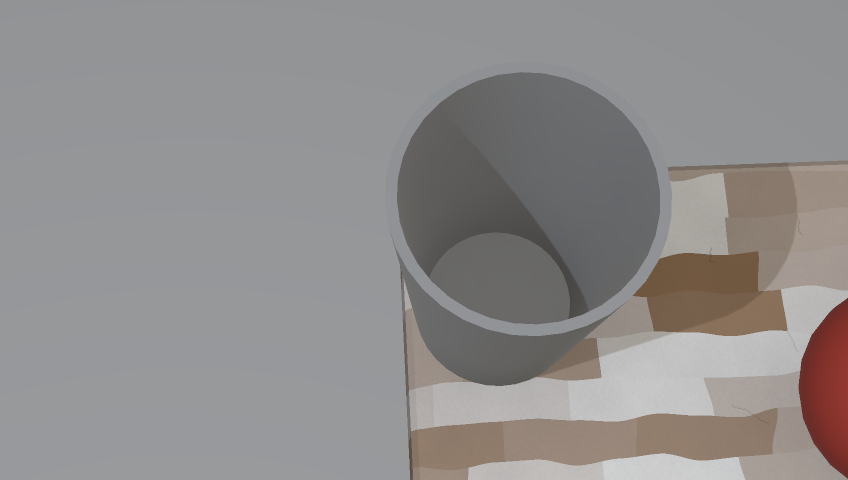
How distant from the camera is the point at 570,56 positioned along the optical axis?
1.587 metres

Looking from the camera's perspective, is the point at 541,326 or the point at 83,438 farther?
the point at 83,438

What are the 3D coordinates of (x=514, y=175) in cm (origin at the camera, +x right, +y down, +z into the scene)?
(2.6, -1.9, 54.7)

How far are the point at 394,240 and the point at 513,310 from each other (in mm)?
117

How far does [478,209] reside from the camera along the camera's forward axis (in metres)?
0.568

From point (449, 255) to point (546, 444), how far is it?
0.215ft

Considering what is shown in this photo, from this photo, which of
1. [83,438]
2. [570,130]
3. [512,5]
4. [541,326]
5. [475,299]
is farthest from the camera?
[512,5]

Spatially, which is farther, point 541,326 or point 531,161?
point 531,161

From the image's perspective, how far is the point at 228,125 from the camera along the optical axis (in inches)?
61.40

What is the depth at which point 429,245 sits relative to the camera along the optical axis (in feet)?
1.847

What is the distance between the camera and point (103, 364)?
59.06 inches

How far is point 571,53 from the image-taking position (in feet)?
5.210

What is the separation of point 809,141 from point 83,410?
2.082ft

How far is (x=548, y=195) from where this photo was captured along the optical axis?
553 mm

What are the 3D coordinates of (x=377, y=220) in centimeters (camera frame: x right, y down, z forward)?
(-3.8, -1.6, 154.1)

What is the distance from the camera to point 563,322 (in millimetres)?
468

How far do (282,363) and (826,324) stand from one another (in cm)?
98.7
